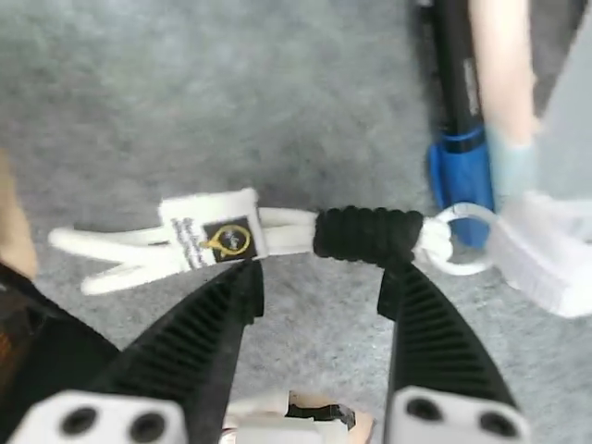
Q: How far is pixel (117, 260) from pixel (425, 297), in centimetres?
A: ~11.1 cm
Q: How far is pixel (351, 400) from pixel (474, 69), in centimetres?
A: ~17.9 cm
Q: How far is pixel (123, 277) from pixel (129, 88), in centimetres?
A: ~7.5 cm
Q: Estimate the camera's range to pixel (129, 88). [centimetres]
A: 11.8 cm or so.
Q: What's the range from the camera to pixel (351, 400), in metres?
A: Depth: 0.223 m.
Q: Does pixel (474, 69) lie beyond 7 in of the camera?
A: no
